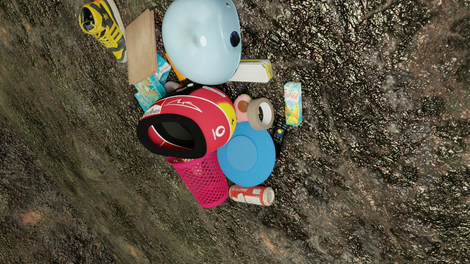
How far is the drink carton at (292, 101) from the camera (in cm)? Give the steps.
Edge pixels: (292, 81), (294, 125)
Actual span across the view ~ 12.4 cm
Span in pixels = sqrt((294 - 292)**2 + (125 - 81)**2) = 44 px
Focal length ~ 340 px
Depth = focal length * actual span / span in pixels = 340 * 12.4 / 44 = 95.8 cm
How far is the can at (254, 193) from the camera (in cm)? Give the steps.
Edge pixels: (229, 191), (274, 197)
Actual span across the view ~ 16.6 cm
Span in pixels = sqrt((274 - 229)**2 + (197 - 191)**2) = 45 px
Depth = focal length * actual span / span in pixels = 340 * 16.6 / 45 = 125.4 cm
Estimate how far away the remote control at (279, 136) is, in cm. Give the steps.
Edge pixels: (285, 119), (276, 157)
Actual span across the view ~ 12.3 cm
Span in pixels = sqrt((285 - 276)**2 + (157 - 119)**2) = 39 px
Depth = focal length * actual span / span in pixels = 340 * 12.3 / 39 = 107.2 cm
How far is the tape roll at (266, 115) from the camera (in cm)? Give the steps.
Edge pixels: (260, 97), (260, 129)
Actual span across the view ~ 9.5 cm
Span in pixels = 129 - 97 = 32 px
Depth = focal length * actual span / span in pixels = 340 * 9.5 / 32 = 100.9 cm
